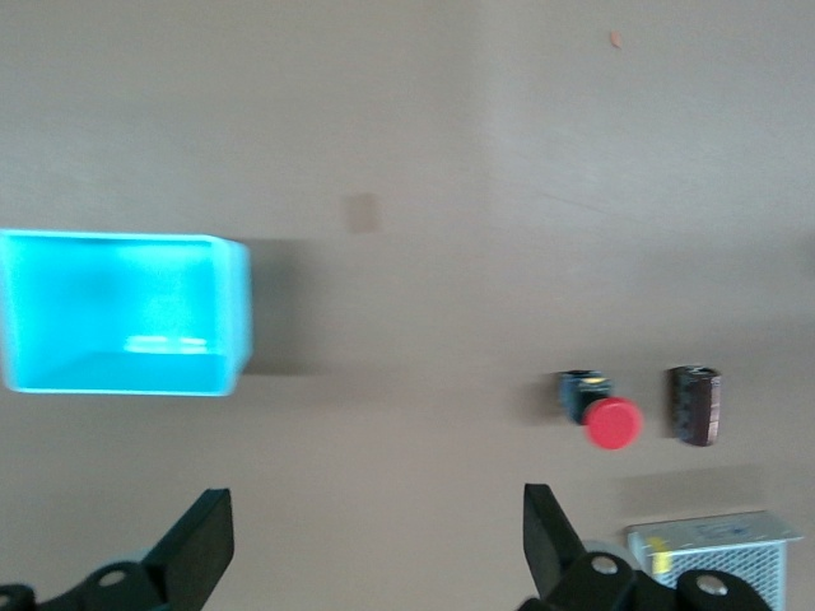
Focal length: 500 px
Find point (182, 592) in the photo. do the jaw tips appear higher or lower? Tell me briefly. The jaw tips are higher in the photo.
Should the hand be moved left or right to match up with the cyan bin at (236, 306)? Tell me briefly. Left, that's it.
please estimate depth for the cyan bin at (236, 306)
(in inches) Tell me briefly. Roughly 14.1 inches.
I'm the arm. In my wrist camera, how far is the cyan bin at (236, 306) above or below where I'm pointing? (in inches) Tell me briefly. 1.9 inches up.
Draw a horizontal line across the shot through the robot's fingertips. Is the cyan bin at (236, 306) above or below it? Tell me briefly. In the shot, the cyan bin at (236, 306) is above the robot's fingertips.
